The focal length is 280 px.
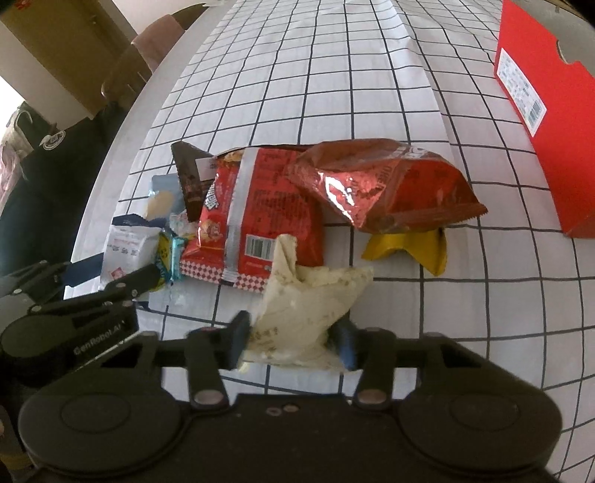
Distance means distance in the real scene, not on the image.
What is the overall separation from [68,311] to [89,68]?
7.889 feet

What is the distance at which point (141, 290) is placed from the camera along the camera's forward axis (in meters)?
0.171

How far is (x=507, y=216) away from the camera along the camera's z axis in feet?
0.513

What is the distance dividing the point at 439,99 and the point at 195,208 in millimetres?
240

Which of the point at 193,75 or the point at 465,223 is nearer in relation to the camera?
the point at 465,223

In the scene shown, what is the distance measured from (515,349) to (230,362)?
0.559 ft

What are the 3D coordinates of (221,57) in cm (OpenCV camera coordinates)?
(-11.1, -30.2, 33.8)

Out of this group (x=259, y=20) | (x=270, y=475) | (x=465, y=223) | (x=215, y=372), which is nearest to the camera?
(x=270, y=475)

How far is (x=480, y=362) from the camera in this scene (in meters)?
0.063

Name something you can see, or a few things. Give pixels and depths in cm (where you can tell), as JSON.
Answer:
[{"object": "large red snack bag", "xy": [260, 215], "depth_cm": 17.5}, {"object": "shiny red foil bag", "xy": [382, 185], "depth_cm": 11.0}, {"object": "yellow packet", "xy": [408, 245], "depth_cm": 14.9}, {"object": "crumpled cream-coloured packet", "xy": [312, 297], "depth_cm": 12.4}, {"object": "red box", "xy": [540, 110]}]

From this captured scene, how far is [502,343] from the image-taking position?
0.430 ft

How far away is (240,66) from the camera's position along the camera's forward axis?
30.7 cm

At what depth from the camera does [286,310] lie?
0.404 ft

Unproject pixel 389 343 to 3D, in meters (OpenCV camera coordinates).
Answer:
(0.031, 0.029, 0.082)

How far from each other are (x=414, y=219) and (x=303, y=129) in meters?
0.160

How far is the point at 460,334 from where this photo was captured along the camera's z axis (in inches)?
5.62

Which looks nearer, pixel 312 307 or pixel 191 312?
pixel 312 307

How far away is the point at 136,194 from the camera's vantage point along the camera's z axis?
26.9 cm
